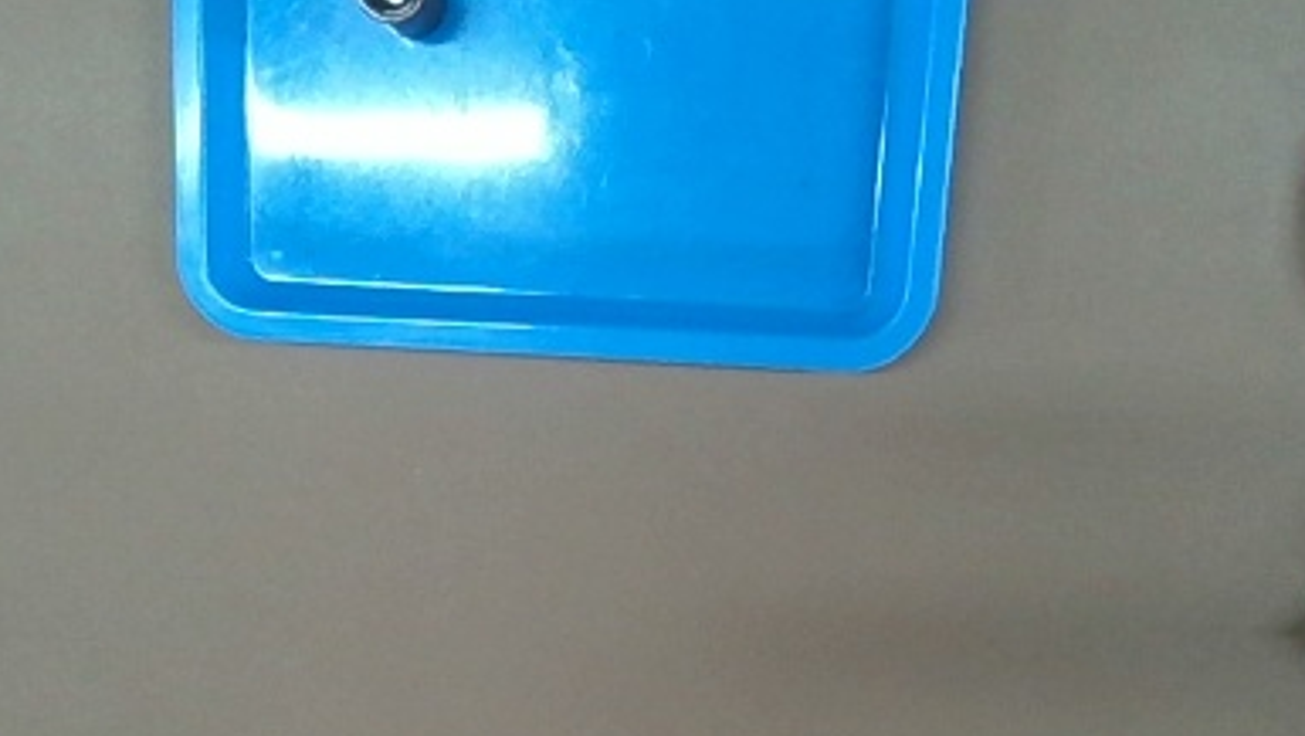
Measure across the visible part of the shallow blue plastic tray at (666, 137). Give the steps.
Physical size ≈ 33.2 cm
Opposite edges: (173, 3), (962, 42)
Apparent size = sqrt((962 - 173)^2 + (42 - 3)^2) = 790 px
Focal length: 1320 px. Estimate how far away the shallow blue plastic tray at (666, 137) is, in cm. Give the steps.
Distance from the camera = focal length * physical size / apparent size = 1320 * 33.2 / 790 = 55.5 cm
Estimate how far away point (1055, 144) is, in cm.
57.5
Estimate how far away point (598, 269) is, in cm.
59.6
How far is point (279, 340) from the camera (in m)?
0.59
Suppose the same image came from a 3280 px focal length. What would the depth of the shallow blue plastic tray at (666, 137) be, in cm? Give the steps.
Distance from the camera = focal length * physical size / apparent size = 3280 * 33.2 / 790 = 137.8 cm
